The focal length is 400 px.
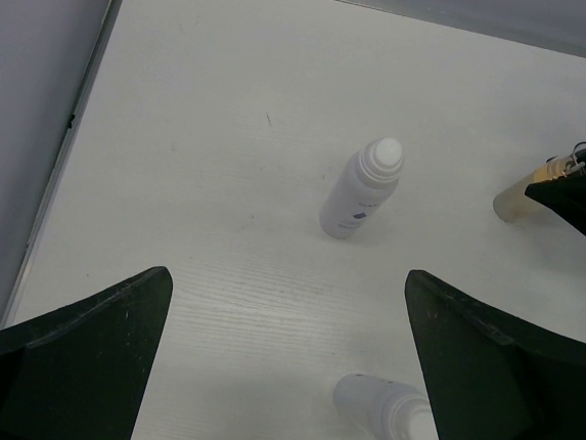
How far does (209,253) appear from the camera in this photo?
1.302 ft

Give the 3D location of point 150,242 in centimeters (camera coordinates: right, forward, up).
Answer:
(-13.9, 39.4, -2.2)

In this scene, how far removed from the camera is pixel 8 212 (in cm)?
38.8

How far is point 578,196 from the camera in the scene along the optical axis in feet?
1.121

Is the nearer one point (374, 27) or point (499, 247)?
point (499, 247)

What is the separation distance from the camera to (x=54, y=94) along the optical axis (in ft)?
1.431

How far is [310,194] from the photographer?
0.428m

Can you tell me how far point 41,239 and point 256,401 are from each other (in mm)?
255

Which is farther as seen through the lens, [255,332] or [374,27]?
[374,27]

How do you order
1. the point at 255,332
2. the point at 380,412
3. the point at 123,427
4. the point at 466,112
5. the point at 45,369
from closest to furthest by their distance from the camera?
the point at 45,369 < the point at 123,427 < the point at 380,412 < the point at 255,332 < the point at 466,112

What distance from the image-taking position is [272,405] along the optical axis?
35.7 cm

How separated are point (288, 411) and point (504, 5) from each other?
0.573 metres

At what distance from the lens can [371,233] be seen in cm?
42.1

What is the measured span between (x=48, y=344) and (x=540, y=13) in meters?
0.670

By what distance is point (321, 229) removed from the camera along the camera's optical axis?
16.41 inches

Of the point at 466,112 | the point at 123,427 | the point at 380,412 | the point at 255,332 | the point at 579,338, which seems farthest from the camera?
the point at 466,112

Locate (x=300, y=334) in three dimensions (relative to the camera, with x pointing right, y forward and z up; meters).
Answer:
(0.007, 0.380, -0.109)

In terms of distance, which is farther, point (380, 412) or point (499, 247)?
point (499, 247)

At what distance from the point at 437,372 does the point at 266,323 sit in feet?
0.912

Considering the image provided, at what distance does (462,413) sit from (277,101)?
412 mm

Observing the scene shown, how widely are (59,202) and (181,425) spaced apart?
0.244m

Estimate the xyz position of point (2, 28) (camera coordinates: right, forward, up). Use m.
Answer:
(-0.259, 0.365, 0.171)

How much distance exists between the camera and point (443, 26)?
52.7 cm
